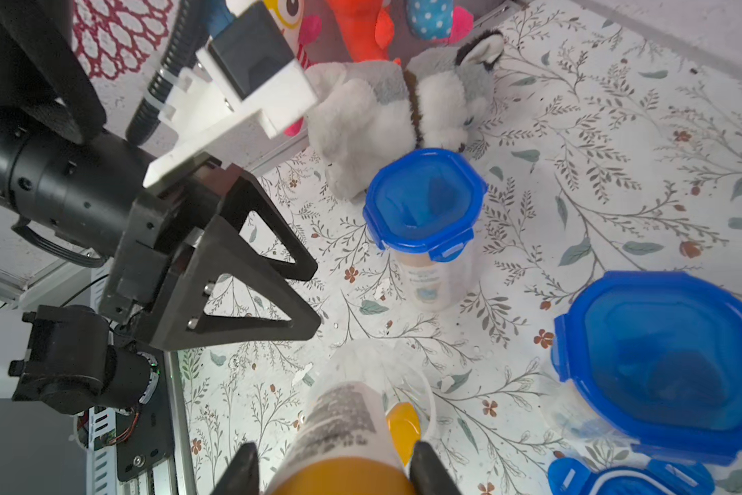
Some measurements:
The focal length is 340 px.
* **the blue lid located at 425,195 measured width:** 0.08 metres
